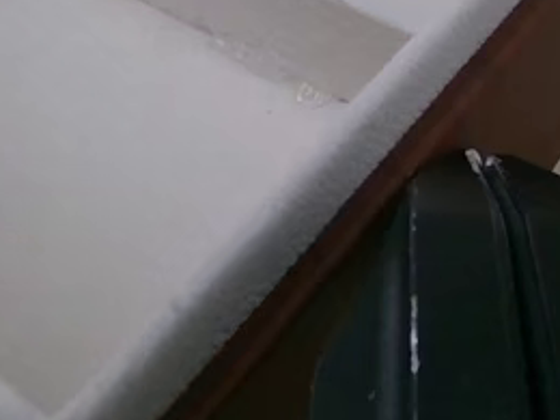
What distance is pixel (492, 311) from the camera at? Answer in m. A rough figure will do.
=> Estimated at 0.06 m.
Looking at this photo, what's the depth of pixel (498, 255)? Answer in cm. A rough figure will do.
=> It's 7 cm away.
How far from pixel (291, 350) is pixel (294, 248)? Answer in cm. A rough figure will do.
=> About 1 cm apart.
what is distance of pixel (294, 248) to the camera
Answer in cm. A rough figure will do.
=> Roughly 8 cm from the viewpoint.
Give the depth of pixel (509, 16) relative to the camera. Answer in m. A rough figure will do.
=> Close to 0.10 m.
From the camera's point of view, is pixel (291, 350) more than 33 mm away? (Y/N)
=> Y.
